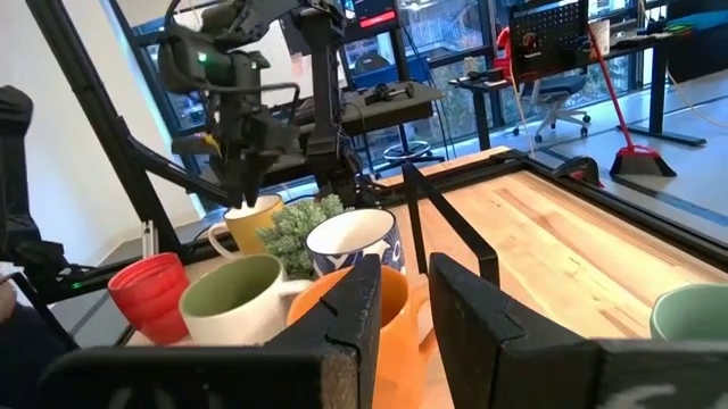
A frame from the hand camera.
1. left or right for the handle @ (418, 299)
Right
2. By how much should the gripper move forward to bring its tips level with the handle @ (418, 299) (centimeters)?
Approximately 12 centimeters
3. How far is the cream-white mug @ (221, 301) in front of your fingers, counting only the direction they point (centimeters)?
Approximately 21 centimeters
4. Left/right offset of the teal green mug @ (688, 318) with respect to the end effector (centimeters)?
Right by 20 centimeters
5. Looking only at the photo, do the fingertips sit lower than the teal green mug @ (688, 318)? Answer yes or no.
No
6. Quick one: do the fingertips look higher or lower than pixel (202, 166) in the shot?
Lower
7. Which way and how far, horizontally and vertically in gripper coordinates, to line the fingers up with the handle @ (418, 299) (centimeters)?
Right by 2 centimeters; down by 9 centimeters
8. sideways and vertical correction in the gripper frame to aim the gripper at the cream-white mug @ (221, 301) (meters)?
Left by 0.16 meters; down by 0.16 meters
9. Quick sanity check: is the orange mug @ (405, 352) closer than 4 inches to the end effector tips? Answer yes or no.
No
